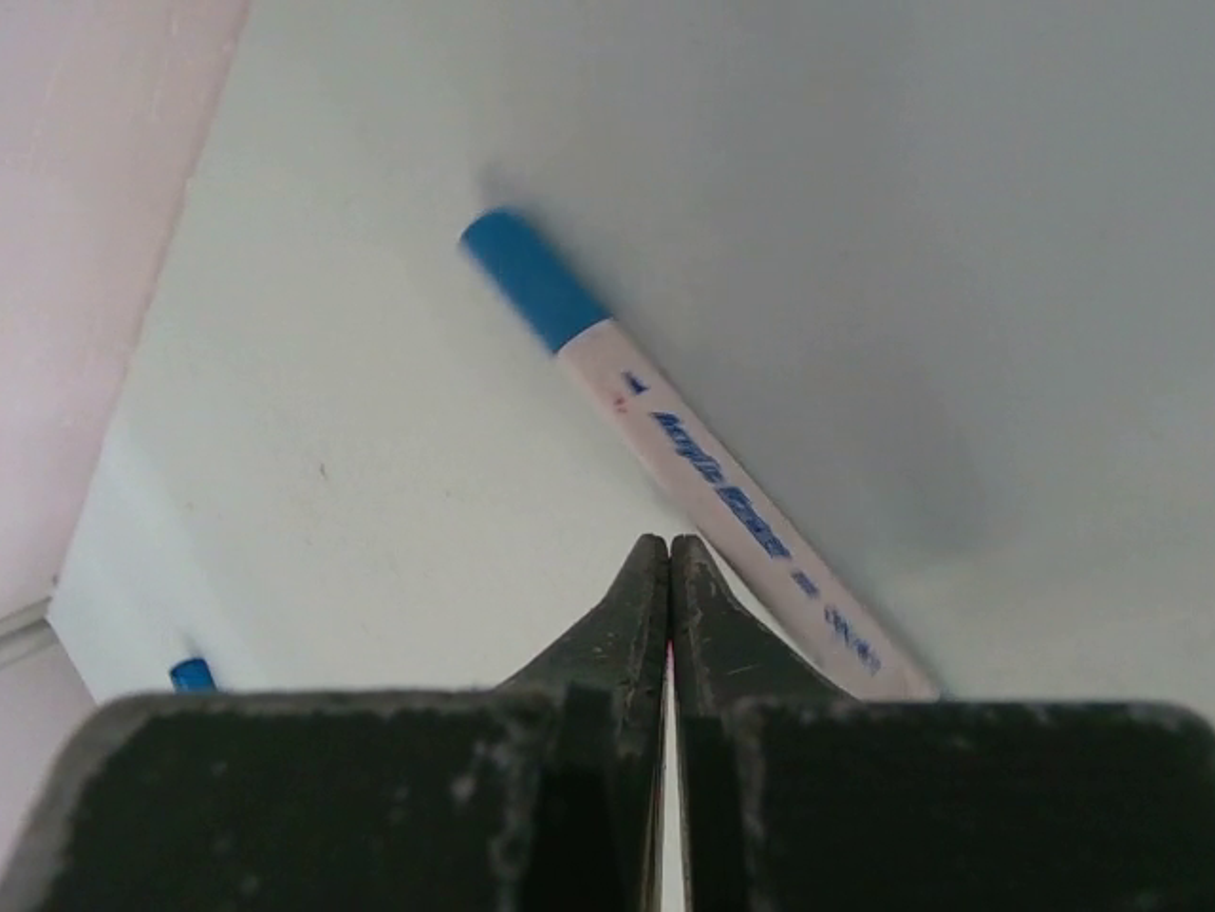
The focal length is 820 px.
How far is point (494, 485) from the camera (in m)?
0.18
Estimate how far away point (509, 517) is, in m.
0.18
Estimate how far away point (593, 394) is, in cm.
14.1
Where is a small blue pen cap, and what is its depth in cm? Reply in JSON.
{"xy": [502, 238], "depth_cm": 14.8}
